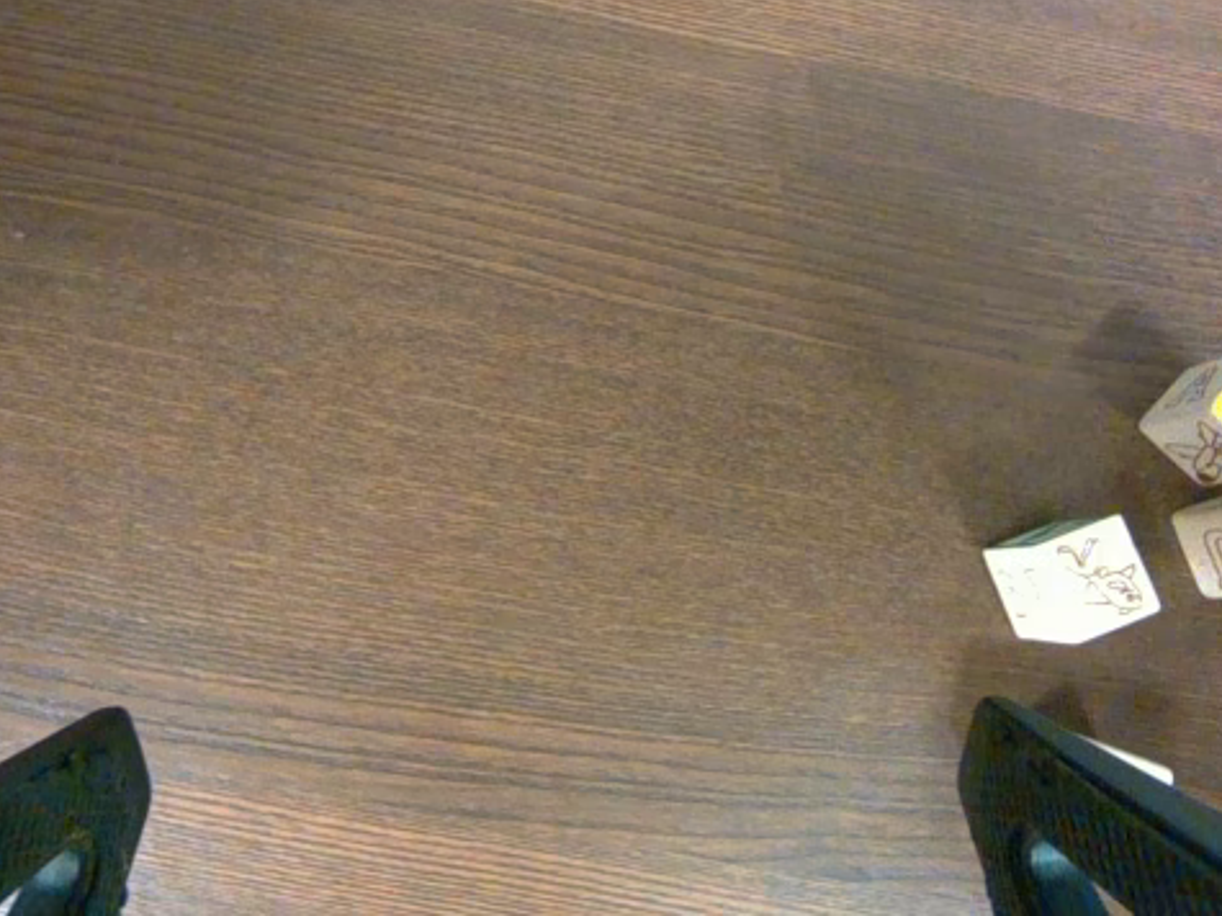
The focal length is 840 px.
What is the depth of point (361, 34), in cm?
29.5
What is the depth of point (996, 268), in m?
0.290
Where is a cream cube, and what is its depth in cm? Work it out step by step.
Pixel: (1074, 580)
Opposite edges: (1049, 524), (1095, 639)
Span in pixels = sqrt((1095 - 1049)**2 + (639 - 524)**2) = 124 px
Physical span ~ 3.5 cm
Distance from the camera = focal length * physical span / span in pixels = 840 * 3.5 / 124 = 23.7 cm
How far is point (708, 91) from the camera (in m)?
0.297
